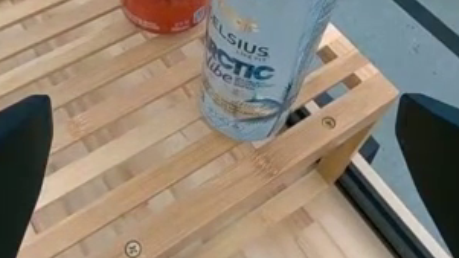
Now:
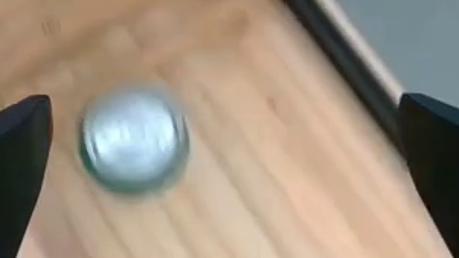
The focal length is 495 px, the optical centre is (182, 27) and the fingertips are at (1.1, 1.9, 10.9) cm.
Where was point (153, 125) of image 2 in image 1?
out of view
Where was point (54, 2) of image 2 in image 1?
[134, 221]
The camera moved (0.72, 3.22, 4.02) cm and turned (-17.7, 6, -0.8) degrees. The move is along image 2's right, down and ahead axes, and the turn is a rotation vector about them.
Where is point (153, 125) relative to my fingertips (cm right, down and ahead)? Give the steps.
Same point in image 1: out of view, so can't triangulate
Depth by eye ≈ 27.2 cm
Right of the camera = (x - centre x) × depth / focal length = (153 - 182) × 27.2 / 495 = -1.6 cm
Down from the camera = (y - centre y) × depth / focal length = (125 - 27) × 27.2 / 495 = 5.4 cm
Offset = (right, down, depth) - fingertips = (-1.6, 5.4, 27.2) - (1.1, 1.9, 10.9) = (-2.7, 3.5, 16.3) cm
Would closing now pinch that exact spot? no
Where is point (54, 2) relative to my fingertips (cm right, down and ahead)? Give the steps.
Same point in image 1: (134, 221)
Lens distortion: small
Without the rotation = (134, 221) rotated by (17.7, -6, 0.8) degrees = (84, 60)
Shift in y = 60 - 2 = 58 px
Pixels from centre = 60 - 27 = 33 px
Depth = (focal length × move down - pixels from centre × move ahead) / shift = (495 × 3.22 - 33 × 4.02) / 58 = (1593.9 - 132.66) / 58 = 1461.24 / 58 = 25.2 cm
Right of the camera = (x - centre x) × depth / focal length = (54 - 182) × 25.2 / 495 = -6.5 cm
Down from the camera = (y - centre y) × depth / focal length = (2 - 27) × 25.2 / 495 = -1.3 cm
Offset = (right, down, depth) - fingertips = (-6.5, -1.3, 25.2) - (1.1, 1.9, 10.9) = (-7.6, -3.2, 14.3) cm
Would closing now pinch that exact spot? no
